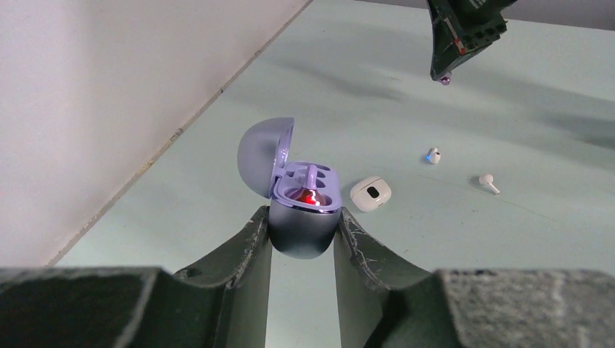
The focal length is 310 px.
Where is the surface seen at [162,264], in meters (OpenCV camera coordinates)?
(-0.213, 0.132, 0.450)

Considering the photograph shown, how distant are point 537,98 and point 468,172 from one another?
19.4 centimetres

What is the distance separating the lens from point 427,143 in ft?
1.606

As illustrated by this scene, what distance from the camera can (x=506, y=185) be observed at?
0.427 metres

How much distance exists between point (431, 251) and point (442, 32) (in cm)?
28.7

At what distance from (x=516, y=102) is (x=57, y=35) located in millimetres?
682

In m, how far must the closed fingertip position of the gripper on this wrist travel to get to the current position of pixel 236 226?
0.339

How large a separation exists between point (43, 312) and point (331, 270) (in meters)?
0.056

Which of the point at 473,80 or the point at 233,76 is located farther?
the point at 233,76

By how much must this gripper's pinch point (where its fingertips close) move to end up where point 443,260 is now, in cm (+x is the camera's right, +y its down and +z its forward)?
(16.7, 8.8, 23.6)

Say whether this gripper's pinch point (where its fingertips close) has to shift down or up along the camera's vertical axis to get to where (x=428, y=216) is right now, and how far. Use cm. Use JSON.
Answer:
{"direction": "down", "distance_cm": 3.8}

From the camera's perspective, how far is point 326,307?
47mm

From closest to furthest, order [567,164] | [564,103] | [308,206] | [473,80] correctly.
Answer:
[308,206], [567,164], [564,103], [473,80]

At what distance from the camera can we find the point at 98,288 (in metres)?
0.033

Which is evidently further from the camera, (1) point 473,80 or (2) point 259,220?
(1) point 473,80

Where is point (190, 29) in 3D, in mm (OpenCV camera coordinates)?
(-220, -267, 572)

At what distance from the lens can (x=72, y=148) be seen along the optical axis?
472 millimetres

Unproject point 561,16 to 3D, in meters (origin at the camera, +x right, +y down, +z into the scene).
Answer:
(0.506, -0.317, 0.621)

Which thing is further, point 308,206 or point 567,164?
point 567,164

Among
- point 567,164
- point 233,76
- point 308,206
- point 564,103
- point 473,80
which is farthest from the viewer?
point 233,76

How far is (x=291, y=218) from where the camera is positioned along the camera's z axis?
4.70 inches

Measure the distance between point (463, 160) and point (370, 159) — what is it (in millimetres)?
136

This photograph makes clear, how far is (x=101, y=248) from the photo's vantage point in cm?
48.4

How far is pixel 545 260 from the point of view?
36.4 centimetres

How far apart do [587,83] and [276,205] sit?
618 millimetres

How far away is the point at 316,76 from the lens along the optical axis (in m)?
0.631

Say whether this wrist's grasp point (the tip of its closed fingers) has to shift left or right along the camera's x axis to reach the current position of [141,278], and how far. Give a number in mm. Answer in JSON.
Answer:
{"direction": "left", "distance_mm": 16}
